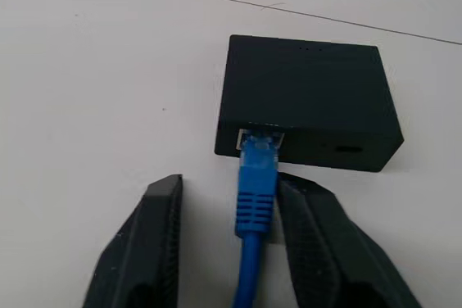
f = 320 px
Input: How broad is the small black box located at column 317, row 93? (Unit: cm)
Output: ~5.4 centimetres
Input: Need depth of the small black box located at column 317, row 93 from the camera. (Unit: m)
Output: ~0.104 metres
